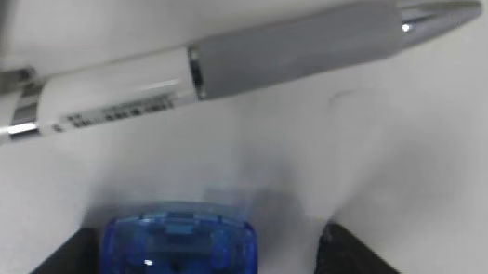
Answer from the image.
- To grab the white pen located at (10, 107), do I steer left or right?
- My answer: left.
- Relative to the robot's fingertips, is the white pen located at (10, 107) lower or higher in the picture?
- In the picture, the white pen located at (10, 107) appears higher than the robot's fingertips.
